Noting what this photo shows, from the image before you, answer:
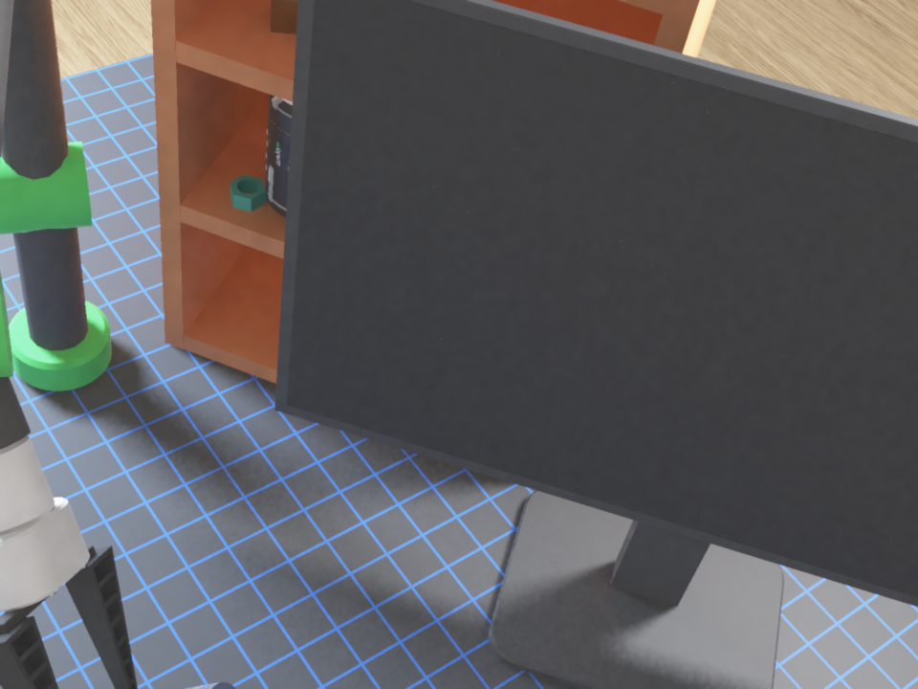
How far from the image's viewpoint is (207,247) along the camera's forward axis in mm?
1087

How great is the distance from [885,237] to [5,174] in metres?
0.61

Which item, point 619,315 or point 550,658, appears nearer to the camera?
point 619,315

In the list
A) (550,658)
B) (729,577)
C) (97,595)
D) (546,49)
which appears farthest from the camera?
(729,577)

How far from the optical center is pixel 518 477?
36.53 inches

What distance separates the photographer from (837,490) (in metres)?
0.85

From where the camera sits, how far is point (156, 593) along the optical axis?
3.150 ft

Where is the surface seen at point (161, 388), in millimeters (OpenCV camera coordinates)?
(-254, 38, 1088)

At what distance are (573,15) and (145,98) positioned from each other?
1.818 ft

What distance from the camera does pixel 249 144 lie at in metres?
1.05

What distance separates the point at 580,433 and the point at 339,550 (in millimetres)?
244

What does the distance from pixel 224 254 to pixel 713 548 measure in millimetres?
495

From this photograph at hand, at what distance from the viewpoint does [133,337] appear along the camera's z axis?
44.16 inches

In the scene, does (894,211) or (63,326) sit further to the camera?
(63,326)

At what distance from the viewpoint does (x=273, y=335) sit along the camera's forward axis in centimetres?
112.3

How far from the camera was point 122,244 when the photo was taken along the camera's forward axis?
119.4 cm

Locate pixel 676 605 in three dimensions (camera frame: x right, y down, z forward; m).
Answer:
(0.172, 0.205, 1.006)
